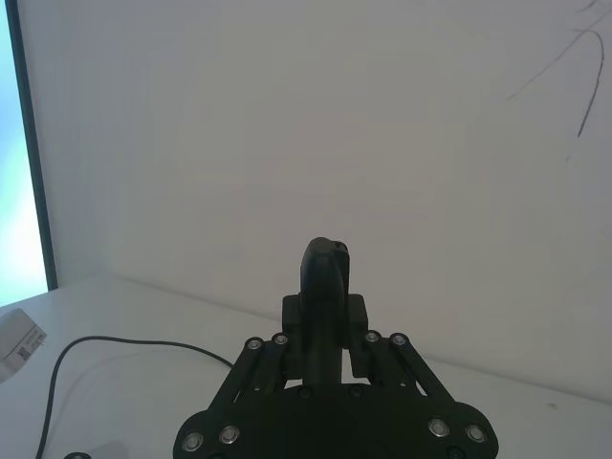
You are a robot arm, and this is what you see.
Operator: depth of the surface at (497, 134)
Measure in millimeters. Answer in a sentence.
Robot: The depth is 436 mm.
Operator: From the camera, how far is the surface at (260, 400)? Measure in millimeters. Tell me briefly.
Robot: Estimated at 107 mm.
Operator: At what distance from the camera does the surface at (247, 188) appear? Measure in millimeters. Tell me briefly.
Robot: Maybe 604 mm.
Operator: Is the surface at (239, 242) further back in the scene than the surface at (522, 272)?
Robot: Yes
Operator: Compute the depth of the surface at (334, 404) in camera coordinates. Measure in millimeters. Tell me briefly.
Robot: Roughly 105 mm.
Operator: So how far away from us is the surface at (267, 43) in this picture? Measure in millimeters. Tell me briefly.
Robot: About 530 mm from the camera.
